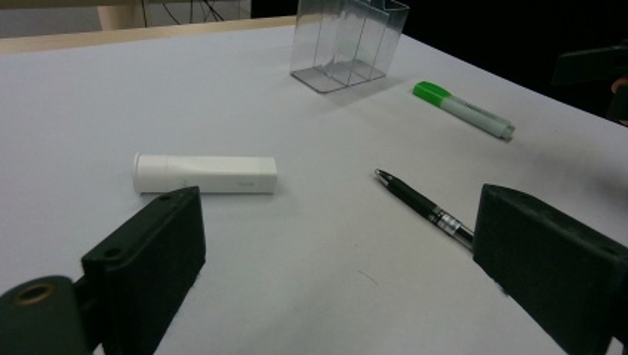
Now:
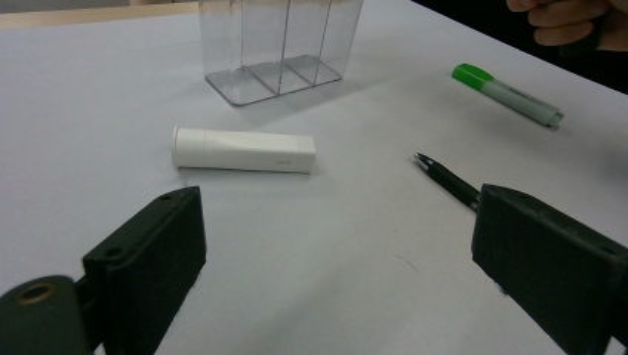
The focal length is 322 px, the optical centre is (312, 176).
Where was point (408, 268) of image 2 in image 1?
[368, 283]
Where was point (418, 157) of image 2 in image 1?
[378, 173]
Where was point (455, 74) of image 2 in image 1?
[415, 91]
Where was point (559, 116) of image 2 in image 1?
[510, 128]
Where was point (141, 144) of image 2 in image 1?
[102, 171]
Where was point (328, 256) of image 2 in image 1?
[290, 275]
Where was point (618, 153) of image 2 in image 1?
[564, 161]
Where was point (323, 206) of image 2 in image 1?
[286, 225]
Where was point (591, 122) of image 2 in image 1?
[541, 133]
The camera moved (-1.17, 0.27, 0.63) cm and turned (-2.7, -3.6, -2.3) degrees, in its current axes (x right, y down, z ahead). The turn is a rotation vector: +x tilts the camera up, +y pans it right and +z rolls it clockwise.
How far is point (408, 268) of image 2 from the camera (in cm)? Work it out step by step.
In image 1: (368, 283)
Lens distortion: small
With the camera's turn undone = (368, 283) rotated by (2.7, 3.6, 2.3) degrees = (384, 270)
Parallax in x = 384 - 408 = -24 px
Pixels from centre = 384 - 312 = 72 px
Depth = (focal length * move right - pixels from centre * move ahead) / parallax = (322 * (-1.17) - 72 * 0.63) / (-24) = (-376.74 - 45.36) / (-24) = -422.1 / (-24) = 17.6 cm
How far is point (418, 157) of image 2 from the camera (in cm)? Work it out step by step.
In image 1: (378, 173)
Lens distortion: small
With the camera's turn undone = (378, 173) rotated by (2.7, 3.6, 2.3) degrees = (400, 161)
Parallax in x = 400 - 418 = -18 px
Pixels from centre = 400 - 312 = 88 px
Depth = (focal length * move right - pixels from centre * move ahead) / parallax = (322 * (-1.17) - 88 * 0.63) / (-18) = (-376.74 - 55.44) / (-18) = -432.18 / (-18) = 24.0 cm
